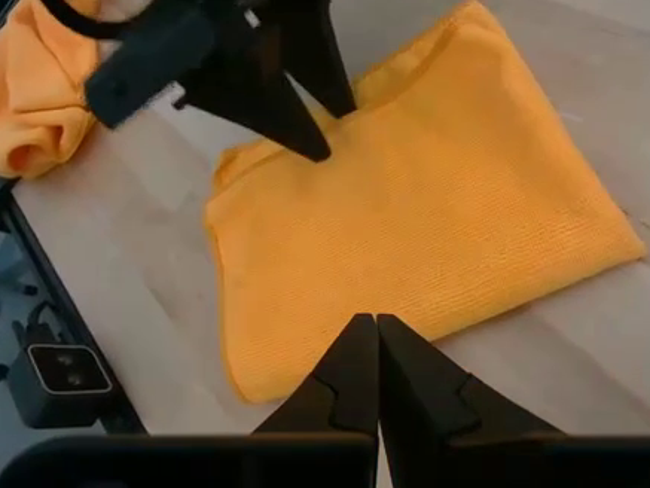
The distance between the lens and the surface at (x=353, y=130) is 28.0 centimeters.
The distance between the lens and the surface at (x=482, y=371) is 21.6 centimeters.
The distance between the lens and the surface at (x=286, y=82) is 23.1 centimeters.
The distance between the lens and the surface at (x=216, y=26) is 19.3 centimeters.
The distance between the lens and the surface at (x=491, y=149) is 23.4 centimeters.
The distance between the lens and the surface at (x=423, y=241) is 24.0 centimeters.
